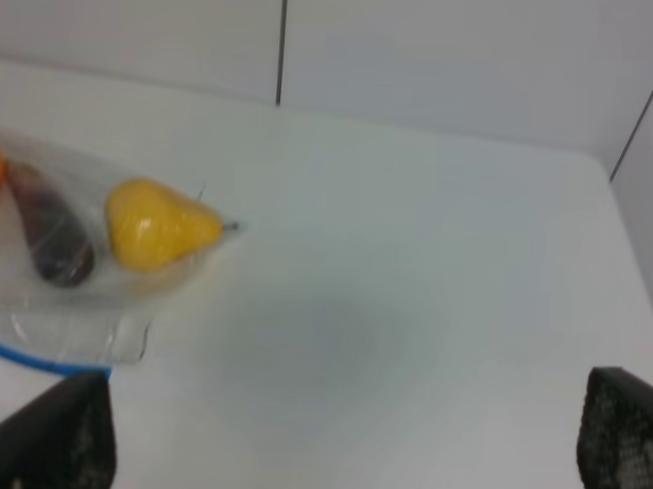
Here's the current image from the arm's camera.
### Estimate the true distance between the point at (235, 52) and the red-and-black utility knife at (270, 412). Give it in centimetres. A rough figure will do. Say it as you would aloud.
no red-and-black utility knife visible

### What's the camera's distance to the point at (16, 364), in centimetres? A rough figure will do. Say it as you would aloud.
forty-six centimetres

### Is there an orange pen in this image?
nope

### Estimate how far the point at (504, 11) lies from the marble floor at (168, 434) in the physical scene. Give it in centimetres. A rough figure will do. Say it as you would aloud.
marble floor not visible

